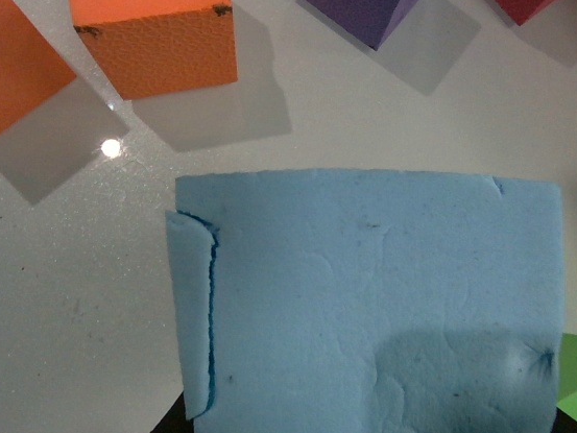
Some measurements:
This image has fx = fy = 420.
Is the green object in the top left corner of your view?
No, the green object is at the right edge, towards the bottom.
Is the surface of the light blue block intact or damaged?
It is damaged, with a long crack near its left side.
From the spot at pixel 415,201, how far is the held block at pixel 375,309?
about 17 millimeters
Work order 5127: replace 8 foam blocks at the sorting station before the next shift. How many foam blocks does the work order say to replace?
8 foam blocks
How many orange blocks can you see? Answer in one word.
Two
If you measured from the camera, would the held block at pixel 375,309 or the spot at pixel 453,44 be closer?
the held block at pixel 375,309
Please verify whether the lens is less than 500 millimeters from the spot at pixel 5,256. True or false?
true
Need depth of the spot at pixel 415,201 from the camera.
about 62 millimeters
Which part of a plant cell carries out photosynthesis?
The chloroplast
